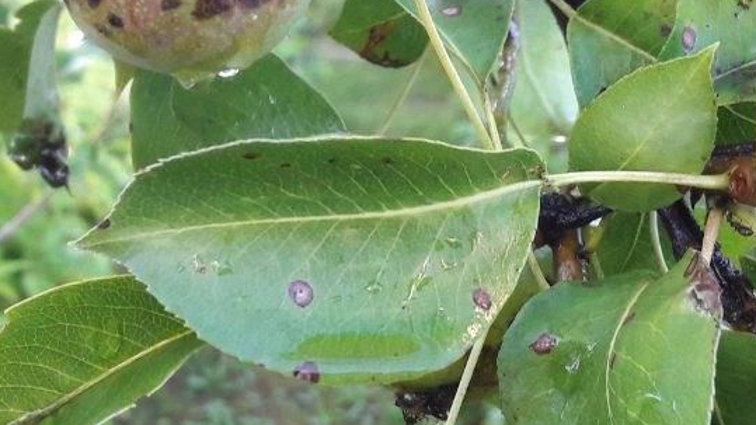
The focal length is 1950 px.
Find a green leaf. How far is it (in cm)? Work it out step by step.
Position in the image: (330, 248)
Edge pixels: (83, 241), (528, 248)
Span in the image = sqrt((528 - 83)^2 + (248 - 241)^2) = 445 px
Physical span: about 6.7 cm
Distance from the camera = focal length * physical span / span in the image = 1950 * 6.7 / 445 = 29.4 cm
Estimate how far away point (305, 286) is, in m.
0.290
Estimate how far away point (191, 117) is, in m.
0.353
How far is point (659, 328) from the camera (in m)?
0.288
